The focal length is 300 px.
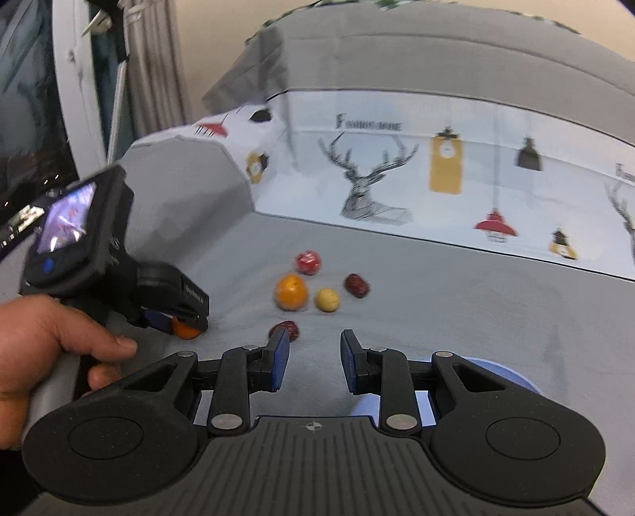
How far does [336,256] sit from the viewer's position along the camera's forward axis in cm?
42.0

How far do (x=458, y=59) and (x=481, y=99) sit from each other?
91 millimetres

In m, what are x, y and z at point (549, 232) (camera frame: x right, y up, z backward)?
(0.418, 0.061, -0.409)

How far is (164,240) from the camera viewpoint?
335mm

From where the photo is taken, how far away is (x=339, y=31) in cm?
47.0

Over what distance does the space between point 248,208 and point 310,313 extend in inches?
9.86

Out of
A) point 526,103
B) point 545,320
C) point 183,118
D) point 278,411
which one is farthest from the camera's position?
point 183,118

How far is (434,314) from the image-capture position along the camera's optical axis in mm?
322

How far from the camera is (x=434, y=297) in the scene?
345 millimetres

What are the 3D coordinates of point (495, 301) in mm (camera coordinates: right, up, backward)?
(228, -44, -326)

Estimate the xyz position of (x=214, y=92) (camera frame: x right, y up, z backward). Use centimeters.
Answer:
(-27.1, 46.8, -67.1)

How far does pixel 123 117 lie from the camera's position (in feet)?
2.077

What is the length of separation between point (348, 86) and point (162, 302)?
517 mm

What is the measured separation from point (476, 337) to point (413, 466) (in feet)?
0.971

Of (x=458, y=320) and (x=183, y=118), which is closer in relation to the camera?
(x=458, y=320)

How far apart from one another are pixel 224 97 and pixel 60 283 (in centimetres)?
71.9

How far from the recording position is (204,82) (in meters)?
0.801

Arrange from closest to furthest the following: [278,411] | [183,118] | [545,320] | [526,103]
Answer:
[278,411] → [545,320] → [526,103] → [183,118]

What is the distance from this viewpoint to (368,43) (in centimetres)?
46.3

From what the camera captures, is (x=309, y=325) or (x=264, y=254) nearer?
(x=309, y=325)

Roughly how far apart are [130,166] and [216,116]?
0.854 feet

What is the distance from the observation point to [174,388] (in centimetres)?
6.7

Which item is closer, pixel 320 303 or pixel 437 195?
pixel 320 303
